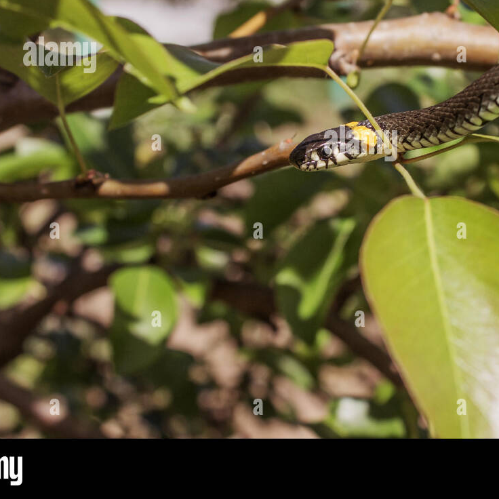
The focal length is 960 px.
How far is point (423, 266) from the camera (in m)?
0.231
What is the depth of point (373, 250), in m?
0.228
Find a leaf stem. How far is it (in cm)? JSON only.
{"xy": [67, 126], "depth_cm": 26.9}
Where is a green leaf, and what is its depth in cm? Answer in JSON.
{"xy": [461, 314], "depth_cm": 22.6}
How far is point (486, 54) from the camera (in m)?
0.334
